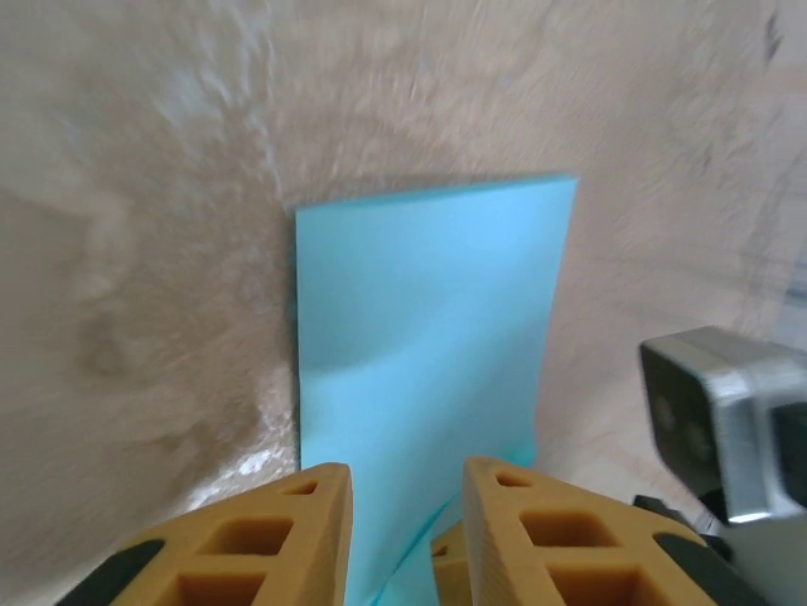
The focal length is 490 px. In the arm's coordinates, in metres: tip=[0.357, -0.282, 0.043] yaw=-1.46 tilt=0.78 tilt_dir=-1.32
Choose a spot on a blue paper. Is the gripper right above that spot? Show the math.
Blue paper: at (426, 287)
Where the gripper would land: (326, 425)
Gap right in the picture ≈ 0.030 m
Gap up in the picture ≈ 0.027 m
Picture right, in the arm's axes = (cos(yaw), sin(yaw)) = (cos(-1.46), sin(-1.46)) = (0.111, -0.994)
Picture up, in the arm's axes = (-sin(yaw), cos(yaw)) = (0.994, 0.111)
Move = gap right × picture right + gap up × picture up = 0.030 × (0.111, -0.994) + 0.027 × (0.994, 0.111) = (0.030, -0.027) m
Target = tip + move = (0.357, -0.282) + (0.030, -0.027) = (0.387, -0.309) m
Length of the move = √(0.030² + (-0.027)²) = 0.040 m
Lined up (within 0.02 m)? 0.040 ≥ 0.02, so no
